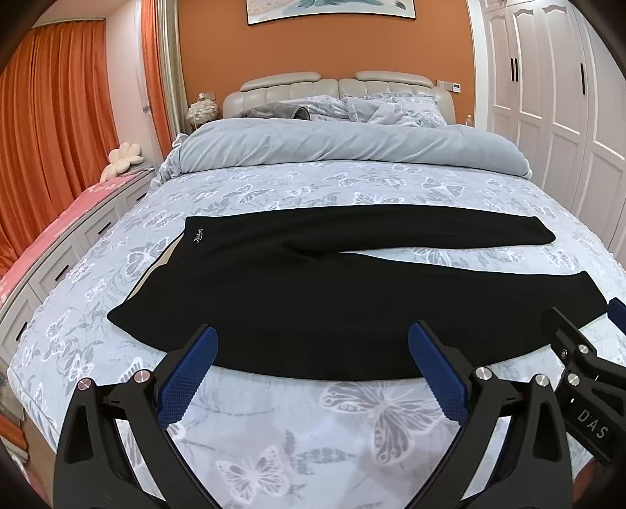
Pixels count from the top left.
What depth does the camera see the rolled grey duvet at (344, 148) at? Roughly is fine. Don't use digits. Eight hundred seventy-three millimetres
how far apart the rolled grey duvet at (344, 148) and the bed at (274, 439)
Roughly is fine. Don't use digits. Nine hundred twenty-six millimetres
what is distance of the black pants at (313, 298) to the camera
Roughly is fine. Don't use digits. Three hundred twenty-seven millimetres
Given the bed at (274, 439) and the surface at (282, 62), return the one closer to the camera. The bed at (274, 439)
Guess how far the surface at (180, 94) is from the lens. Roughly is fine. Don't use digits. One thousand six hundred seventy-nine millimetres
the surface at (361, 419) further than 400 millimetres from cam No
